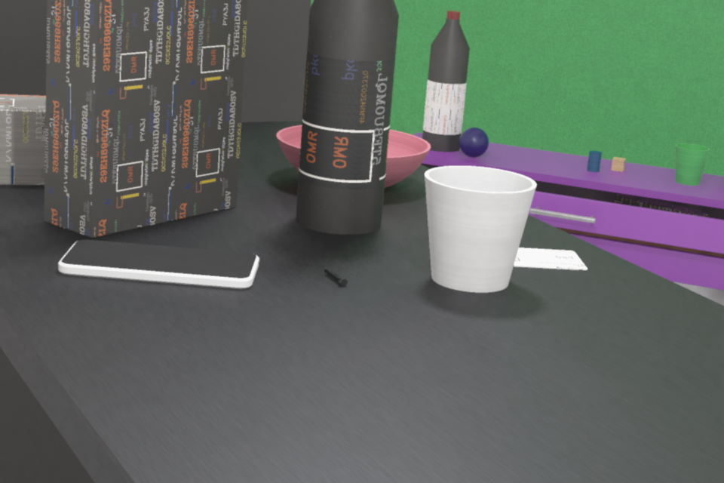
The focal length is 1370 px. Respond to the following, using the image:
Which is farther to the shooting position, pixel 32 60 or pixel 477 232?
pixel 32 60

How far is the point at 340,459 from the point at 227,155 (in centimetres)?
51.7

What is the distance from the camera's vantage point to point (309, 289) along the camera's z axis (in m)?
1.029

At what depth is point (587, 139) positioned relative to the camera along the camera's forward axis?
14.862 ft

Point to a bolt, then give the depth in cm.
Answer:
[336, 277], 104.9 cm

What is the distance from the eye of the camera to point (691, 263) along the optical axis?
9.324 ft

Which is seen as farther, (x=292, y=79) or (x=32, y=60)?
(x=292, y=79)

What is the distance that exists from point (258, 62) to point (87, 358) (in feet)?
2.912

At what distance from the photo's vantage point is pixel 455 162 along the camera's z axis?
3.024 meters

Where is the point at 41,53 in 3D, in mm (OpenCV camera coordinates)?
(-367, -214, 1569)

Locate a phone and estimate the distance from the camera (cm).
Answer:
(160, 264), 103.2 cm

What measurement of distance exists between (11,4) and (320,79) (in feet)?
1.775

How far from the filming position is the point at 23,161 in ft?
4.098

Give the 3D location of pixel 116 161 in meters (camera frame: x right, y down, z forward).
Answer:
(-0.199, -0.064, 1.113)

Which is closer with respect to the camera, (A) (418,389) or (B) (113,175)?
(A) (418,389)

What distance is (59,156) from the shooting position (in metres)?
1.119

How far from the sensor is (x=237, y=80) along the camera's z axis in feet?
3.943

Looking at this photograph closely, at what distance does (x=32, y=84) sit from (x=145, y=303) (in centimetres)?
68.4

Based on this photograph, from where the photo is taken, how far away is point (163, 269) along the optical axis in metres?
1.020
